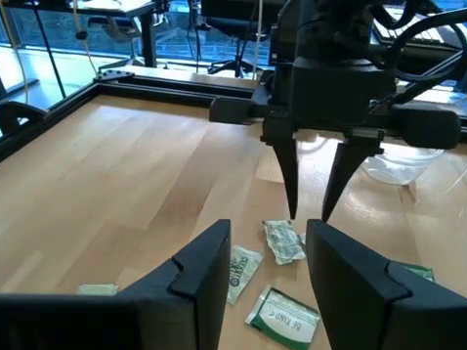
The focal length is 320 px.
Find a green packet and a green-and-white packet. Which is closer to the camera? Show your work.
Green packet: pixel (280, 317), depth ≈ 26.0 cm
Green-and-white packet: pixel (282, 240), depth ≈ 33.3 cm
Comparison: 26.0 < 33.3
Closer to the camera: green packet
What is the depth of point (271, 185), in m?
0.412
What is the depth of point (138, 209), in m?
0.363
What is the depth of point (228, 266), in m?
0.096
